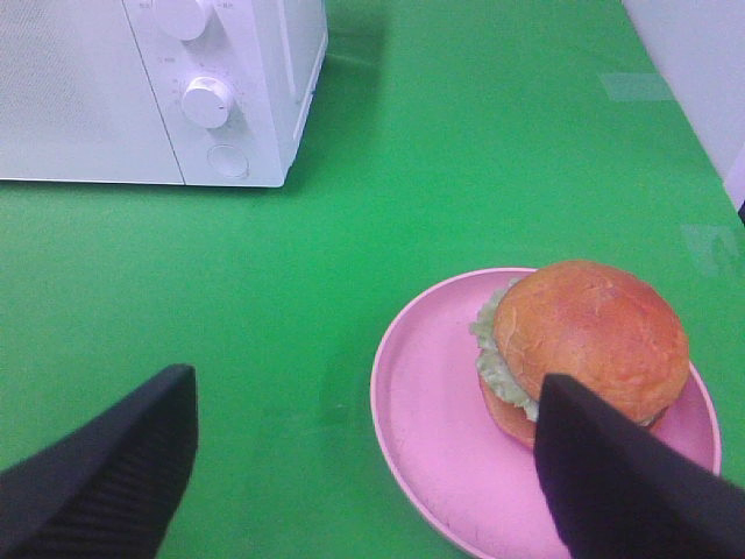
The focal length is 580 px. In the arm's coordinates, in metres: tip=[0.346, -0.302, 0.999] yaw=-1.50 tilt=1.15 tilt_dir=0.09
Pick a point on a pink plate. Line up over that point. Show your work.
Pink plate: pixel (431, 395)
Where the gripper would land: below the image
Gap right in the image ≈ 0.035 m
Gap up in the image ≈ 0.147 m
Image right, in the arm's axes = (cos(yaw), sin(yaw)) = (cos(-1.50), sin(-1.50)) = (0.071, -0.997)
Image up, in the arm's axes = (-sin(yaw), cos(yaw)) = (0.997, 0.071)
Move = gap right × image right + gap up × image up = 0.035 × (0.071, -0.997) + 0.147 × (0.997, 0.071) = (0.149, -0.024) m
Target = tip + move = (0.346, -0.302) + (0.149, -0.024) = (0.495, -0.326) m
Length of the move = √(0.149² + (-0.024)²) = 0.151 m
Already lined up (within 0.02 m)? 0.151 ≥ 0.02, so no
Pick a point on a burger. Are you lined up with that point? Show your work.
Burger: pixel (588, 338)
Where the gripper would land: below the image
Gap right in the image ≈ 0.110 m
Gap up in the image ≈ 0.121 m
Image right, in the arm's axes = (cos(yaw), sin(yaw)) = (cos(-1.50), sin(-1.50)) = (0.071, -0.997)
Image up, in the arm's axes = (-sin(yaw), cos(yaw)) = (0.997, 0.071)
Move = gap right × image right + gap up × image up = 0.110 × (0.071, -0.997) + 0.121 × (0.997, 0.071) = (0.128, -0.101) m
Target = tip + move = (0.346, -0.302) + (0.128, -0.101) = (0.474, -0.403) m
Length of the move = √(0.128² + (-0.101)²) = 0.163 m
Lined up (within 0.02 m)? 0.163 ≥ 0.02, so no
